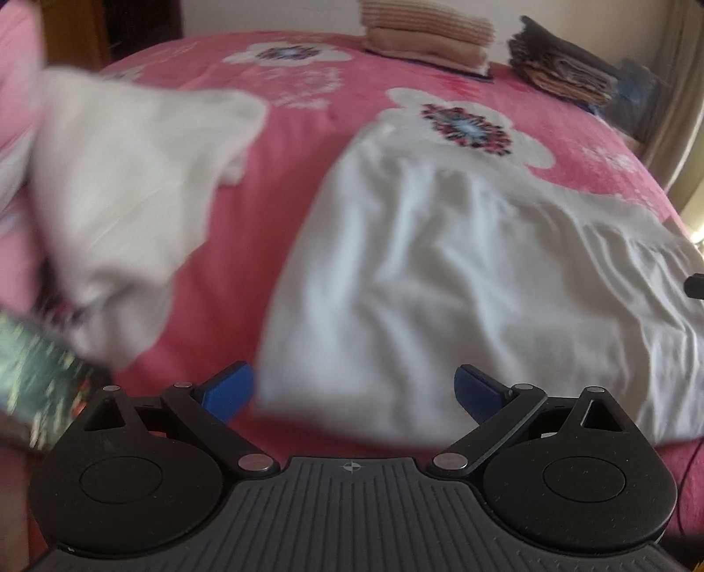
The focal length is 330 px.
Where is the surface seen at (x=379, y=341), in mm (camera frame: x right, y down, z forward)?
(13, 27, 170)

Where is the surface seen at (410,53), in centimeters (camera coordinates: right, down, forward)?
(11.6, -47.7, 53.4)

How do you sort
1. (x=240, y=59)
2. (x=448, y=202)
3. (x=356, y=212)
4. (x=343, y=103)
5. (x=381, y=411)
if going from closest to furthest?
(x=381, y=411) → (x=356, y=212) → (x=448, y=202) → (x=343, y=103) → (x=240, y=59)

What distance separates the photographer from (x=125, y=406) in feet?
0.23

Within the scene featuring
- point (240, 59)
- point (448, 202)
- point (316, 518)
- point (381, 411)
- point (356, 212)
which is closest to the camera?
point (316, 518)

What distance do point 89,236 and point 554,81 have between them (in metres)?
0.85

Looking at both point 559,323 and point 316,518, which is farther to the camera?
point 559,323

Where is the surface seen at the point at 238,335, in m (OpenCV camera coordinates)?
(-0.065, 0.026, 0.177)

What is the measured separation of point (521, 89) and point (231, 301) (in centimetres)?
71.3

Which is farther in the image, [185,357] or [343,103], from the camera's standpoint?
[343,103]

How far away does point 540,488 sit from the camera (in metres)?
0.05

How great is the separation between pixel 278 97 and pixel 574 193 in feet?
1.21

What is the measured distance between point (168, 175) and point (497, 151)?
341mm

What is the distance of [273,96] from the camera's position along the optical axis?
357mm

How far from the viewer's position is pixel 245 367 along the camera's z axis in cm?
12.1

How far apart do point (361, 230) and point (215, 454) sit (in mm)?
163

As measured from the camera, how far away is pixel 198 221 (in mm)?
208

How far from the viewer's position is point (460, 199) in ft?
0.78

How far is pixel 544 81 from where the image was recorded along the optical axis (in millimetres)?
544

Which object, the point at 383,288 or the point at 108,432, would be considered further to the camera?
the point at 383,288

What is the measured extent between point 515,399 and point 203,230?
0.21 metres

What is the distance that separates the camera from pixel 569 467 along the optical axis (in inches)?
2.03

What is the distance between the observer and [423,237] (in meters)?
0.21
